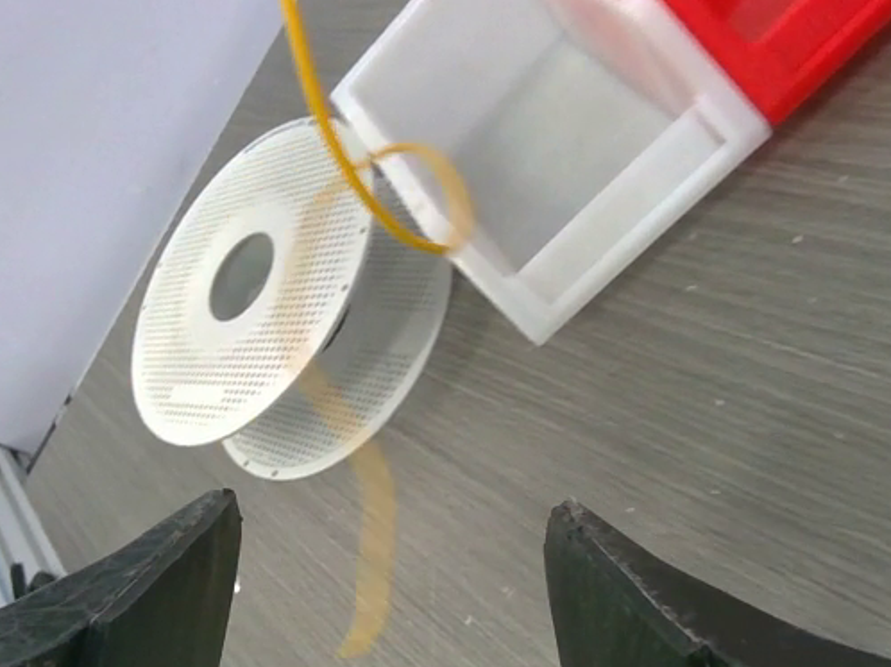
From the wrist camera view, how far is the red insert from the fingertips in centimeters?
Approximately 25.0 cm.
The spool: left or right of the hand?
Pretty sure it's left.
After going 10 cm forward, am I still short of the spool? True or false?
True.
